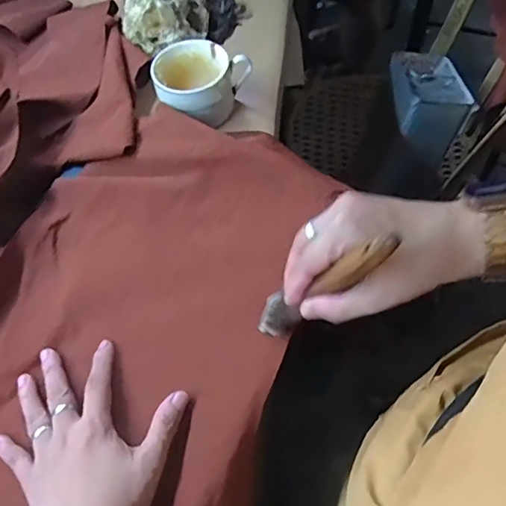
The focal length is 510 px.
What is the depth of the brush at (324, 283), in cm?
36.4
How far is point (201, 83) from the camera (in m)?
0.555
